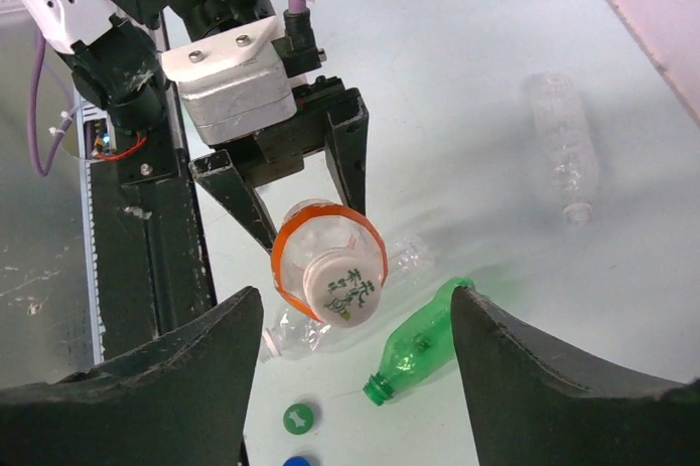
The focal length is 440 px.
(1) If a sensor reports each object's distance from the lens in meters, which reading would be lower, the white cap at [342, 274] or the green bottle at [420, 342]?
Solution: The white cap
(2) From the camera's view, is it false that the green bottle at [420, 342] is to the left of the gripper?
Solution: Yes
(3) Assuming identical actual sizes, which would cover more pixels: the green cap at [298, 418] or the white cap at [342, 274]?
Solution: The white cap
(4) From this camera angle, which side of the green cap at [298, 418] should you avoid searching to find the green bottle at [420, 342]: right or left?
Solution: Left
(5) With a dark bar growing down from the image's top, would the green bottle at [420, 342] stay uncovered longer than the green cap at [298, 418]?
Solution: No
